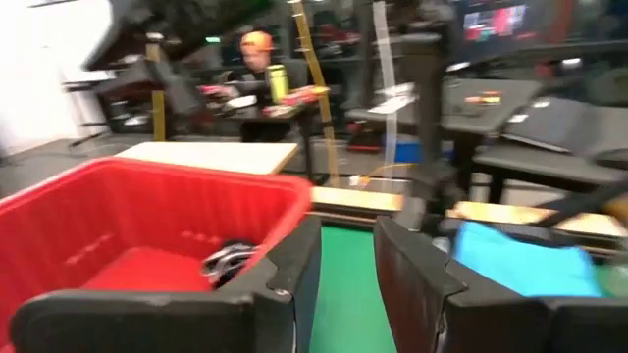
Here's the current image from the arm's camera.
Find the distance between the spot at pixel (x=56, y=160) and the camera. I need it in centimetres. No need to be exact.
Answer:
Approx. 340 centimetres
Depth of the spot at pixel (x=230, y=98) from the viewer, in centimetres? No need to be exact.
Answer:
Approx. 237 centimetres
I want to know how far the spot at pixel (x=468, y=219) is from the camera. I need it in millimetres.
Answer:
Approx. 692 millimetres
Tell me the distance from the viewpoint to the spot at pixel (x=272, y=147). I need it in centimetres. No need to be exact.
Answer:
Approx. 119 centimetres
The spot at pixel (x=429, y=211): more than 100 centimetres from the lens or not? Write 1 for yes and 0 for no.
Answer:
0
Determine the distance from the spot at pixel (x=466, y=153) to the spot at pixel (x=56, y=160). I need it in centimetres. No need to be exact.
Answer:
Approx. 411 centimetres
